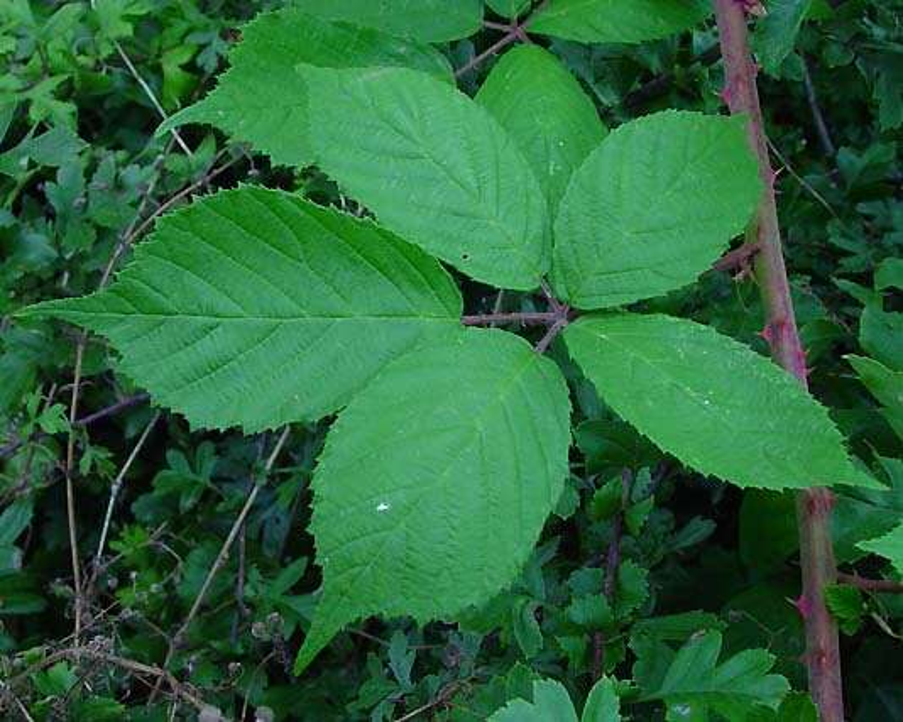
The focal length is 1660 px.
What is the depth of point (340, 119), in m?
0.366
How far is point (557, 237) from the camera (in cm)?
36.7
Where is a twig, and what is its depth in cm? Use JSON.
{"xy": [70, 486], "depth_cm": 53.3}
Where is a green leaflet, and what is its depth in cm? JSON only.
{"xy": [264, 310], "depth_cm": 35.5}
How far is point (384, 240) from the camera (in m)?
0.357
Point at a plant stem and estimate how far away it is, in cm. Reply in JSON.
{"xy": [513, 318], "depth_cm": 36.2}
